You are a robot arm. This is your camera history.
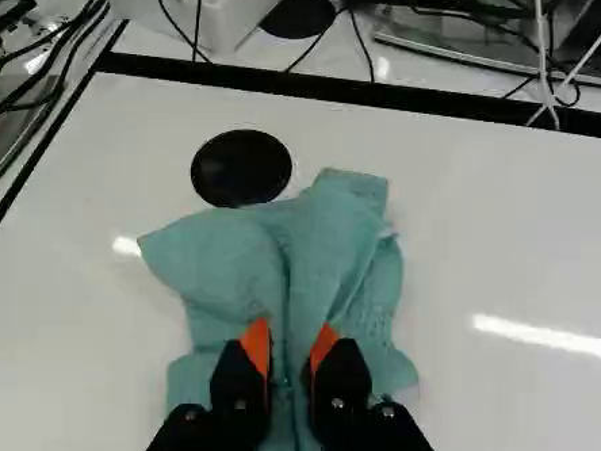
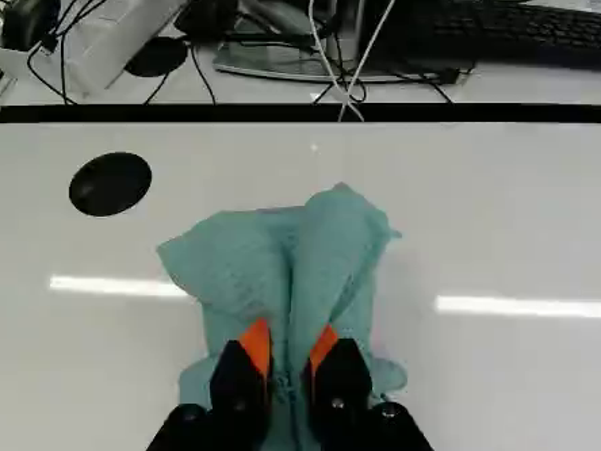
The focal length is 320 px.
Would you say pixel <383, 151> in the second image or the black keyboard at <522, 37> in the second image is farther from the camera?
the black keyboard at <522, 37> in the second image
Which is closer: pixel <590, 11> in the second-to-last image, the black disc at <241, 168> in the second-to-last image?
the black disc at <241, 168> in the second-to-last image
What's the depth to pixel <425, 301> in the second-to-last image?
about 23.0 centimeters
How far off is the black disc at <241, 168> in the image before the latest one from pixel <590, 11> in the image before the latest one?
about 37.6 centimeters
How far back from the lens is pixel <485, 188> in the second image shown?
about 35.7 centimeters
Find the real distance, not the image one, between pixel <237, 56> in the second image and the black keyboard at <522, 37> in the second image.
about 36.4 centimeters
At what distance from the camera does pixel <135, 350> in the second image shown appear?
about 25.6 centimeters
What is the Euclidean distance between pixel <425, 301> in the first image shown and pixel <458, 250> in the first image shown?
about 5.2 centimeters
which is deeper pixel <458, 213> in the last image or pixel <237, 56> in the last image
pixel <237, 56> in the last image
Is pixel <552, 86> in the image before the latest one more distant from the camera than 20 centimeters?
yes
